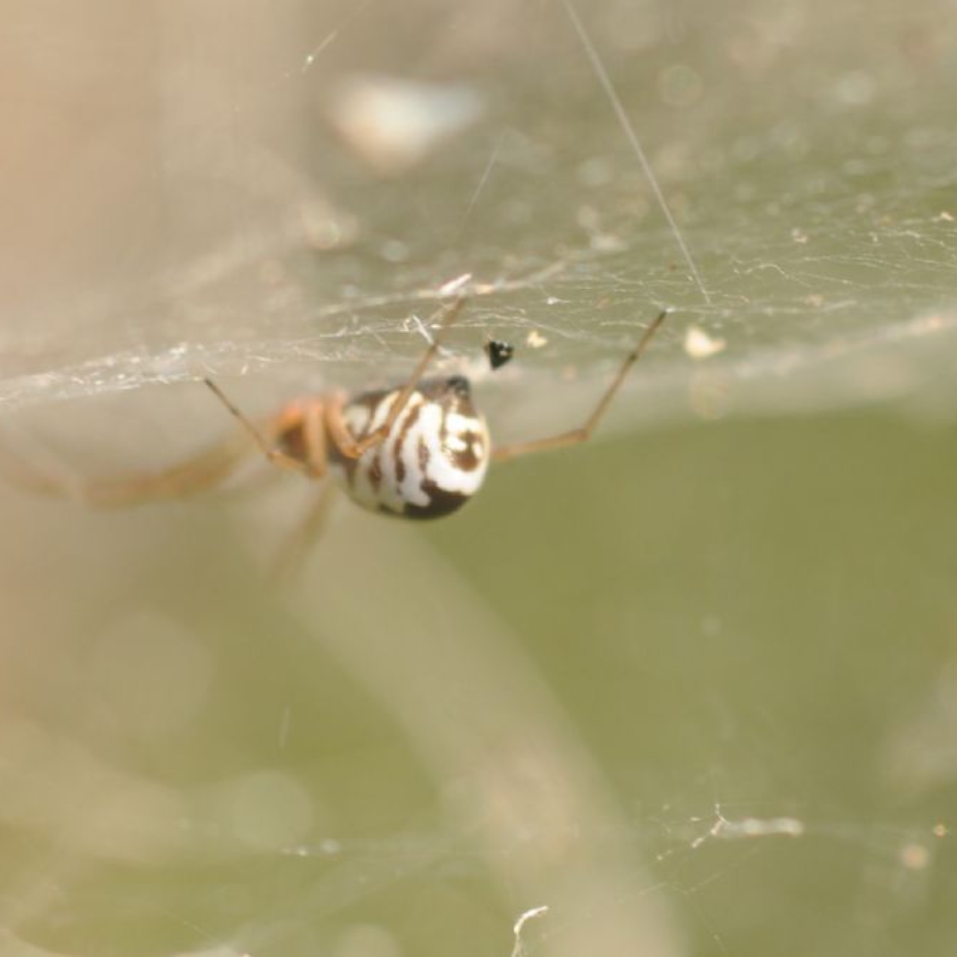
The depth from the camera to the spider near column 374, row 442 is 5 centimeters.
